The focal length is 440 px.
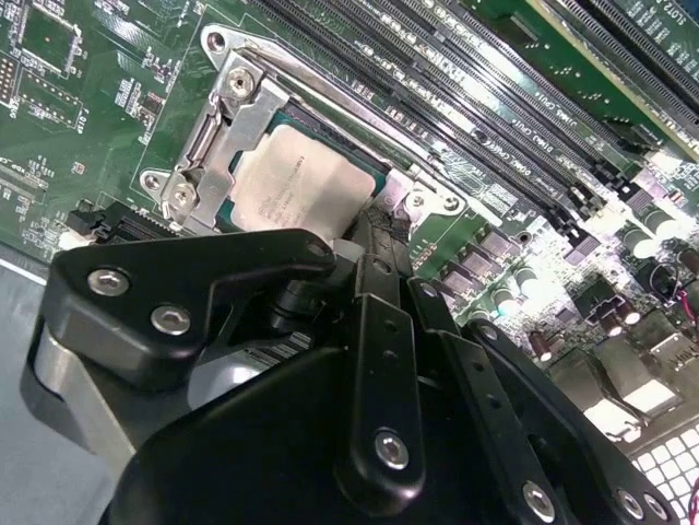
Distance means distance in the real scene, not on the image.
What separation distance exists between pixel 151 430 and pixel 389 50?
118 millimetres

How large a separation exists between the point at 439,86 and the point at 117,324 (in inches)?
4.49

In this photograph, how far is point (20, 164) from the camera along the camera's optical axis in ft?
0.517

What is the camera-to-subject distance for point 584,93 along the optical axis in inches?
4.75

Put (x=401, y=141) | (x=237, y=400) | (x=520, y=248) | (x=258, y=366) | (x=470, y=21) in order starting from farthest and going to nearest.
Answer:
(x=258, y=366), (x=520, y=248), (x=401, y=141), (x=470, y=21), (x=237, y=400)

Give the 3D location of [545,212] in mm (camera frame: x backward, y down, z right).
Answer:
(-154, -17, 71)

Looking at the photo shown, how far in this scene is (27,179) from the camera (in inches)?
6.32

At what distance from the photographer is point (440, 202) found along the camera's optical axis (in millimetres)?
155

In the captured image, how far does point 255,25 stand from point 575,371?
181 millimetres

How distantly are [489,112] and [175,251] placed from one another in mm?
106

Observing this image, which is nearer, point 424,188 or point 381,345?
point 381,345

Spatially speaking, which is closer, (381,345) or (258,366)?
(381,345)

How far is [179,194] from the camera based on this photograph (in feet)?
0.505

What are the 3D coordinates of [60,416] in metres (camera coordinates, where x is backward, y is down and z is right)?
(-0.075, 0.027, -0.050)

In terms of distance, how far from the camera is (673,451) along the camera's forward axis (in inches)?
6.33

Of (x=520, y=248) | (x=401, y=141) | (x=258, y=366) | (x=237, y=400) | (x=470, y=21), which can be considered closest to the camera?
(x=237, y=400)

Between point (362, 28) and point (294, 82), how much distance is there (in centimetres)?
2.6

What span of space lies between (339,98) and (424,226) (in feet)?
0.182

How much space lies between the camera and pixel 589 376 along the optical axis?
17.7 cm

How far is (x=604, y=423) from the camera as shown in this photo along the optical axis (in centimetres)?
17.2

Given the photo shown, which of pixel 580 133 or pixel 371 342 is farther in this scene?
pixel 580 133

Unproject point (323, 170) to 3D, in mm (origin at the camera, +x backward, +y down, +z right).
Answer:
(-145, -30, -8)

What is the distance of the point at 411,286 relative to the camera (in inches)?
4.95
